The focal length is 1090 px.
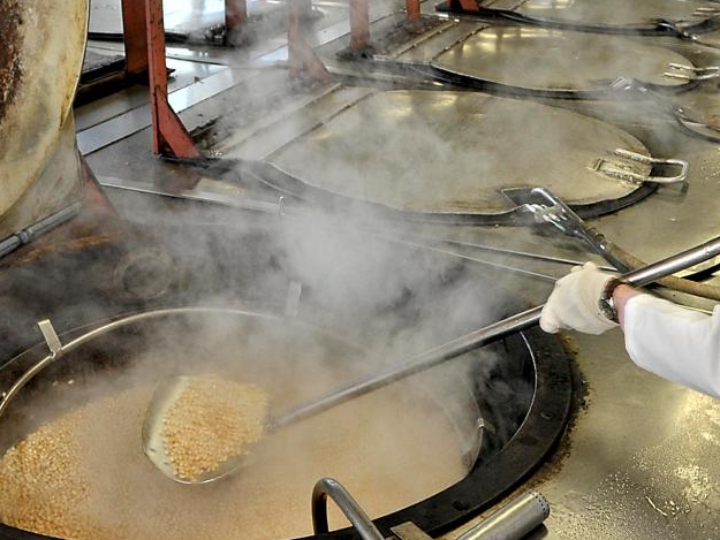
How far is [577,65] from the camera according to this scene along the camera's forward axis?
4.60 metres

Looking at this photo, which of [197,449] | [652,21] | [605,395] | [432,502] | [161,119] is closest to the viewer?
[432,502]

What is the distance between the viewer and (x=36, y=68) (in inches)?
86.7

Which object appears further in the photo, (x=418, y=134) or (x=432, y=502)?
(x=418, y=134)

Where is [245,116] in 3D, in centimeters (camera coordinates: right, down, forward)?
(-39, -52, 371)

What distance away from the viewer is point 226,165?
10.5ft

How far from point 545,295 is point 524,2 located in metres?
3.92

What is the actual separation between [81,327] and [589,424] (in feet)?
4.44

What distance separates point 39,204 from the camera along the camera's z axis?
247 cm

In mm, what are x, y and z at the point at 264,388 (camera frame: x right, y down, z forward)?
(-246, 304, 2820)

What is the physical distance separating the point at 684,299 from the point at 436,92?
5.87 ft

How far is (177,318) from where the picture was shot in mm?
2803

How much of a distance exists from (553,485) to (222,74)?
292 cm

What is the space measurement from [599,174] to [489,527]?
1.83 metres

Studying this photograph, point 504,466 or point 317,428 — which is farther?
point 317,428

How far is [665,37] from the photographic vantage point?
525 centimetres

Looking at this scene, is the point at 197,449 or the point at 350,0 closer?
the point at 197,449

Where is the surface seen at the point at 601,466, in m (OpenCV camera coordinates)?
(0.40, 0.33, 1.82)

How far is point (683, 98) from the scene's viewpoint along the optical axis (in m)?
4.17

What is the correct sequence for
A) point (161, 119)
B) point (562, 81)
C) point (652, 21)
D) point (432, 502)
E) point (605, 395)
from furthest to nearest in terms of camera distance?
point (652, 21) → point (562, 81) → point (161, 119) → point (605, 395) → point (432, 502)

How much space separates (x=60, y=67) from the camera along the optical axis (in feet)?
7.39

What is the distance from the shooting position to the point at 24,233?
7.90 feet

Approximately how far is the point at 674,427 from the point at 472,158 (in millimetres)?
1497
